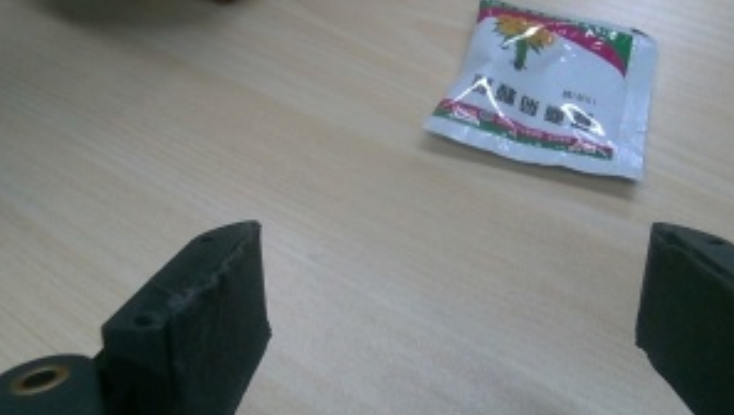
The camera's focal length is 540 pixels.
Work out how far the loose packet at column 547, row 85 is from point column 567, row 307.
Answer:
3.2 inches or so.
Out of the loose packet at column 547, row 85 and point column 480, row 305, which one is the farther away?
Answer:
The loose packet at column 547, row 85 is deeper.
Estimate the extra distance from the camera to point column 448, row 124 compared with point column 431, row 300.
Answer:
1.1 inches.
